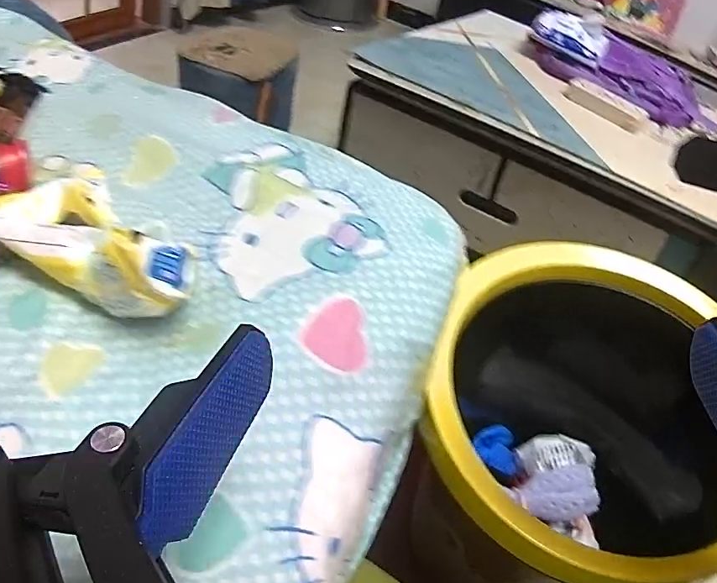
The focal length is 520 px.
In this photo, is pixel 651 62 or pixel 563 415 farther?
pixel 651 62

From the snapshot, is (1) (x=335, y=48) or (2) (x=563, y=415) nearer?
(2) (x=563, y=415)

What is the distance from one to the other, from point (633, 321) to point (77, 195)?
15.89 inches

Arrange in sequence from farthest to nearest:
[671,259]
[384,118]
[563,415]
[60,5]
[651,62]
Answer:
1. [60,5]
2. [651,62]
3. [384,118]
4. [671,259]
5. [563,415]

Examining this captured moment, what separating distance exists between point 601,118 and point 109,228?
2.864ft

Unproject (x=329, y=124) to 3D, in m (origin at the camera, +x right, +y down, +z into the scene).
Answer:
(-0.097, -0.497, 1.511)

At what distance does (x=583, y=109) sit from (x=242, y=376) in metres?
0.92

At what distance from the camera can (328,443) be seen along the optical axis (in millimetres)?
185

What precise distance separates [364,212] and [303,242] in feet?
0.15

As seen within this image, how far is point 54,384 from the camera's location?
17.3 centimetres

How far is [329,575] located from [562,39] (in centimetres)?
106.1

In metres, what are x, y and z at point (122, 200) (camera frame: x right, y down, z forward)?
(-0.130, -0.042, 0.257)

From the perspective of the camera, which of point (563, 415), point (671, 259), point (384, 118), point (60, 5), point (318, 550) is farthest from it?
point (60, 5)

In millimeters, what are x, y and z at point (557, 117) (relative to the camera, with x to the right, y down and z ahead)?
(330, -290, 786)

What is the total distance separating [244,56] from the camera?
120.9cm

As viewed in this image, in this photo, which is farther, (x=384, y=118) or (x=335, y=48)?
(x=335, y=48)

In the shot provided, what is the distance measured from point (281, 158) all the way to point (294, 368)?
0.507 ft

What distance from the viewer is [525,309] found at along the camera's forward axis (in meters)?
0.39

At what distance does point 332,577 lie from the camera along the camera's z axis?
0.16m

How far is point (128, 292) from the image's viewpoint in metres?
0.19

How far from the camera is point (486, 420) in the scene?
0.50m

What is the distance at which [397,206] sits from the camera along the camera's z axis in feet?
0.97

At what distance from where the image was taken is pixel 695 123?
0.91 metres
